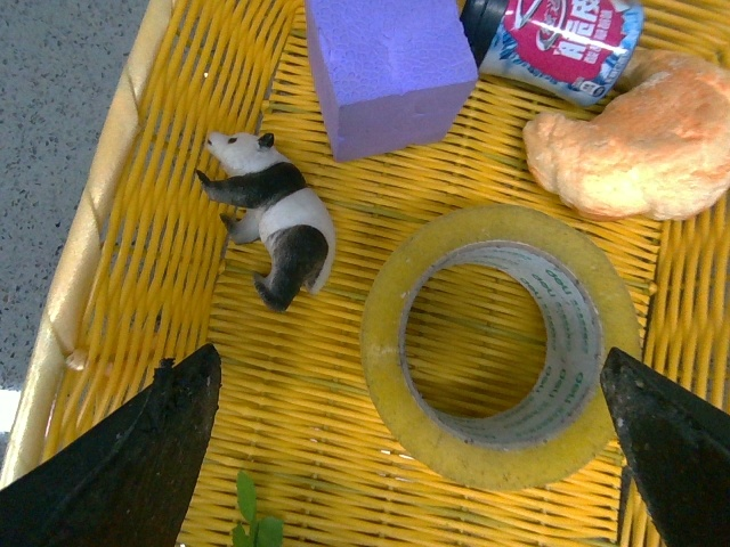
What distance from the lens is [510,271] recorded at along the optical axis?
217mm

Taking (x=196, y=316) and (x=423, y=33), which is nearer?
(x=423, y=33)

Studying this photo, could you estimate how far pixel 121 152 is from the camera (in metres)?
0.167

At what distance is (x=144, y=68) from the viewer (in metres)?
0.172

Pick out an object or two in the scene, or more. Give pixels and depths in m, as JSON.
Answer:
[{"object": "little panda figurine", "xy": [280, 218], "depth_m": 0.192}]

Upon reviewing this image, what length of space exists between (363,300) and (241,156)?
0.284 feet

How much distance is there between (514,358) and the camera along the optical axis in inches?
8.71

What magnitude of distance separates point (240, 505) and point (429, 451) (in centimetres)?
9.4

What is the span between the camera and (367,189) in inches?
9.00

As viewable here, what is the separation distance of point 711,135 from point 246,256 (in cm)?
20.7

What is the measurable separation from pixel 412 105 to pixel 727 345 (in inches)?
6.70

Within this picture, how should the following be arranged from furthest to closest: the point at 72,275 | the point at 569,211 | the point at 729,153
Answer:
1. the point at 569,211
2. the point at 729,153
3. the point at 72,275

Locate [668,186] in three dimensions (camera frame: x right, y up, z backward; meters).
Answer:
(0.124, 0.039, -0.184)

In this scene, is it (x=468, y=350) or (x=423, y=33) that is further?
(x=468, y=350)

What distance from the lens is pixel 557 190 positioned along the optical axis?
211mm

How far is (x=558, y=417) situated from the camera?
17.7 centimetres

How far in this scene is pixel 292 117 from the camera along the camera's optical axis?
231 millimetres

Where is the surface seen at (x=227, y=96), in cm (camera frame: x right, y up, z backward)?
(-6.3, 8.5, -21.0)
